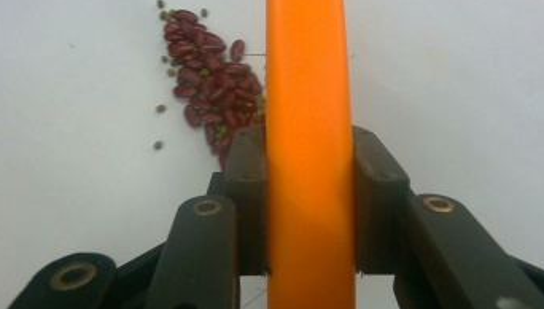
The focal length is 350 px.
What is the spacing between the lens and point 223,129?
20.3 centimetres

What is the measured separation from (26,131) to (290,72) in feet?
0.647

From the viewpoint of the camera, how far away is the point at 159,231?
18.5 centimetres

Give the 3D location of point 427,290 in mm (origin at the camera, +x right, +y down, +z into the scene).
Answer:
(30, 26, 66)

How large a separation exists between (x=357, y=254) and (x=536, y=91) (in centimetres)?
21.1

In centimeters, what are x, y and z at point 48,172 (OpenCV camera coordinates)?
(-12.7, 1.0, 19.6)

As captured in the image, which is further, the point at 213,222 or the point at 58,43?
the point at 58,43

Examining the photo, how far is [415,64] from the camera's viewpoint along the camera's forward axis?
22.4 cm

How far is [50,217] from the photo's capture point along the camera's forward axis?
18.7cm

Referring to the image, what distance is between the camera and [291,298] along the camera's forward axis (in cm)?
7.8

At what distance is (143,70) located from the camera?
221 millimetres

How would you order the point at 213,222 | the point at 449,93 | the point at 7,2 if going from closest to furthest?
the point at 213,222, the point at 449,93, the point at 7,2

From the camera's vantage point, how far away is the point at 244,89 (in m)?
0.212

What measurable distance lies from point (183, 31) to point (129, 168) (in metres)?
0.098

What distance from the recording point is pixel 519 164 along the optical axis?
200mm

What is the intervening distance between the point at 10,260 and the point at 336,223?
0.184 metres

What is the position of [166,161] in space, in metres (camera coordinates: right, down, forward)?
(-0.061, 0.004, 0.199)

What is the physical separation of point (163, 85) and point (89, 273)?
0.173m

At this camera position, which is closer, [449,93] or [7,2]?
[449,93]

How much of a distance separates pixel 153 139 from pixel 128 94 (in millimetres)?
36

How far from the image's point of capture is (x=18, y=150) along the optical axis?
20.1cm

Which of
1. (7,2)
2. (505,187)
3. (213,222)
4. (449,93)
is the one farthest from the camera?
(7,2)

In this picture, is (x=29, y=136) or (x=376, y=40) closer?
(x=29, y=136)
